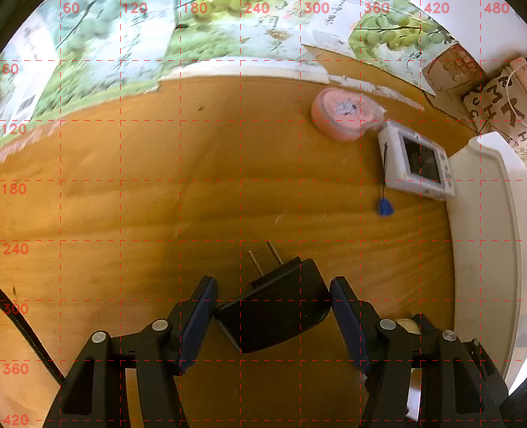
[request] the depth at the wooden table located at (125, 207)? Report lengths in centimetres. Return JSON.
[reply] {"value_cm": 12.1}
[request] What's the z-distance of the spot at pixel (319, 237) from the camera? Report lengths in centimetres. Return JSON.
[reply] {"value_cm": 14.1}
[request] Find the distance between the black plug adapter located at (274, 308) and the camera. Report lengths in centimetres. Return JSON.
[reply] {"value_cm": 9.9}
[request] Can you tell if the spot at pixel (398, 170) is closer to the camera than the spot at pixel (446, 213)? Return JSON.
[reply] {"value": true}
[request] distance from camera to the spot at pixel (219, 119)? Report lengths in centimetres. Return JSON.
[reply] {"value_cm": 14.7}
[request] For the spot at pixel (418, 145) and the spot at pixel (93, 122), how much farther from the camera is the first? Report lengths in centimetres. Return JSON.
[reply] {"value_cm": 2.8}
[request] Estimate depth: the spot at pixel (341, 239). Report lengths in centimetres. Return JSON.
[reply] {"value_cm": 14.4}
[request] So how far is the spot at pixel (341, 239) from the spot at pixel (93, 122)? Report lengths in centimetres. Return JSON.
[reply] {"value_cm": 20.9}
